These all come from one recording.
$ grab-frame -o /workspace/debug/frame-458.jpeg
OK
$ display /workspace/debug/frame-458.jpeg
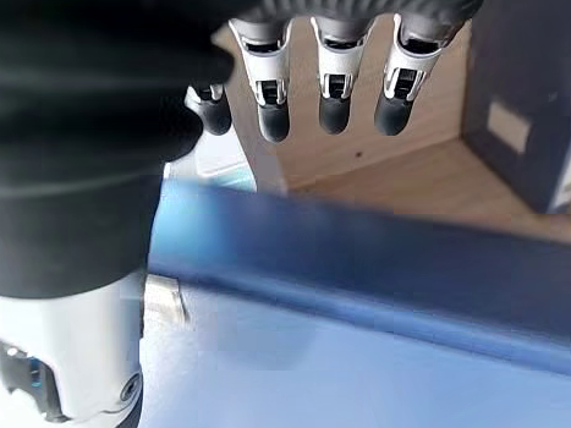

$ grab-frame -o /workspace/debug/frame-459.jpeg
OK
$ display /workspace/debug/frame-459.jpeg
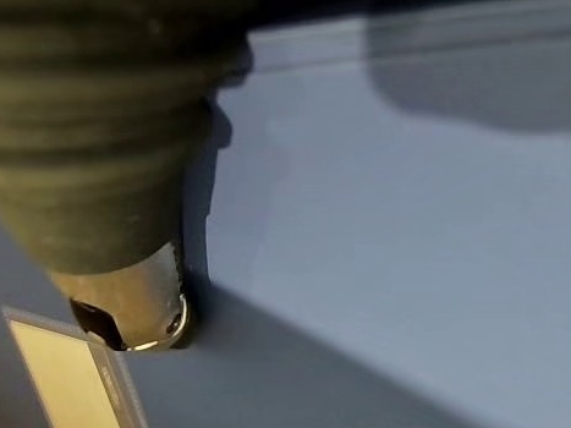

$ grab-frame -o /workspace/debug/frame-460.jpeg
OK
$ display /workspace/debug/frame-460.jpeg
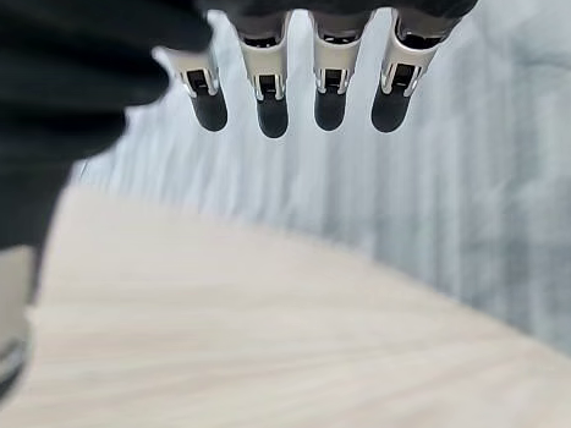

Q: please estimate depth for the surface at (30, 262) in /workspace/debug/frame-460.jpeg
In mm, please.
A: approximately 71 millimetres
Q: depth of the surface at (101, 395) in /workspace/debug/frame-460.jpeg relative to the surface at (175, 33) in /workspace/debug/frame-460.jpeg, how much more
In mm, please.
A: approximately 137 millimetres
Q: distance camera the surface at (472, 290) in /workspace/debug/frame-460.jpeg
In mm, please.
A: approximately 690 millimetres
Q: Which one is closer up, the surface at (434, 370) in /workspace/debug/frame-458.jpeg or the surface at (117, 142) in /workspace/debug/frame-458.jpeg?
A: the surface at (117, 142) in /workspace/debug/frame-458.jpeg
